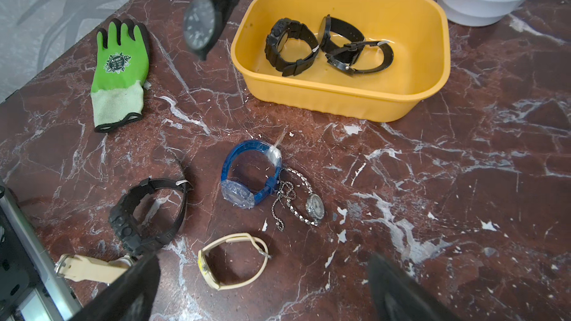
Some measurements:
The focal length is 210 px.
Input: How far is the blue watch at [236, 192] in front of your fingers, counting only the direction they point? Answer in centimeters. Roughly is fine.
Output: 12 centimeters
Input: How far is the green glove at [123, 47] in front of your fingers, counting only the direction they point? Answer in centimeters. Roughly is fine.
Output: 35 centimeters
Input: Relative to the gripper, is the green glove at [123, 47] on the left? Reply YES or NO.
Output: YES
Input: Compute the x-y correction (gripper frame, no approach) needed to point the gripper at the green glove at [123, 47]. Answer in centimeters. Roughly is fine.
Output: 25 centimeters left, then 6 centimeters up
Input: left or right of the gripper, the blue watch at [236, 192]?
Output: Left
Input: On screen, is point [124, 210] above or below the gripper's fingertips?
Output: Above
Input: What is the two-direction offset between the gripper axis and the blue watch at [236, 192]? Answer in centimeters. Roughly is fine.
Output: 3 centimeters left, then 6 centimeters down
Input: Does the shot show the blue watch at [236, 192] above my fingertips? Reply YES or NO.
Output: YES
